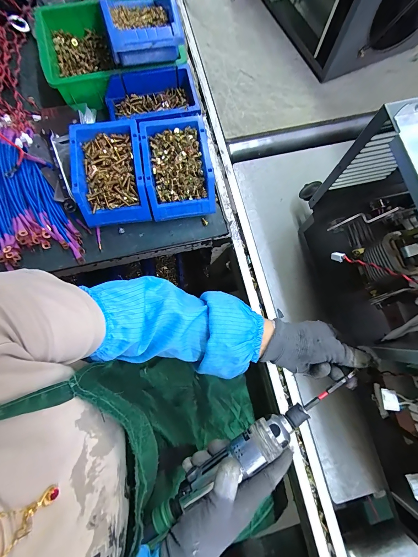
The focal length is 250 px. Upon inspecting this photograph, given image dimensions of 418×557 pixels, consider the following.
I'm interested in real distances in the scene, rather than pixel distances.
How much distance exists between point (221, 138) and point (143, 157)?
0.621 feet

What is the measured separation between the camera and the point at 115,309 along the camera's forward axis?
10.94 inches

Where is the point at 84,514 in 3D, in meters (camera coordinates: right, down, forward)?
(-0.095, 0.180, 0.193)

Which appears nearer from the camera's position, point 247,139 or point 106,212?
point 106,212

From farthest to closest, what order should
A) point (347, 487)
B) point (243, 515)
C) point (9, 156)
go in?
1. point (9, 156)
2. point (347, 487)
3. point (243, 515)

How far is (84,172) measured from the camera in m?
0.40

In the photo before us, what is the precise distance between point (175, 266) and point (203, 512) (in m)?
0.65

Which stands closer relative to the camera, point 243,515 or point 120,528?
point 120,528

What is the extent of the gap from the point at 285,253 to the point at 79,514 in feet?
1.40

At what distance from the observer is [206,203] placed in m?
0.42

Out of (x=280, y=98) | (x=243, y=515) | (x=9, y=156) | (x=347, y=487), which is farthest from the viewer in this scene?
(x=280, y=98)

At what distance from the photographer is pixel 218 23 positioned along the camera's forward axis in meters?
0.56

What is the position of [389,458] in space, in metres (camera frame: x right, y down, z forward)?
(0.280, 0.278, 0.390)

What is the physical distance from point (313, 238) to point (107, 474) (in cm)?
43.8

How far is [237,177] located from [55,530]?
0.52 metres

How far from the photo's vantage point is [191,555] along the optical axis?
252 mm

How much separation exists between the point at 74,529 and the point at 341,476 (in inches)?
15.26

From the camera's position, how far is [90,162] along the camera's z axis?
1.331ft

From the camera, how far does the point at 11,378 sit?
0.576 ft

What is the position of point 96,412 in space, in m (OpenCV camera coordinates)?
(-0.101, 0.120, 0.227)

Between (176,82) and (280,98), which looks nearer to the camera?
(176,82)

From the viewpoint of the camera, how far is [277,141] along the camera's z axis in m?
0.54

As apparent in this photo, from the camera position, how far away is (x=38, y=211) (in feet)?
1.39
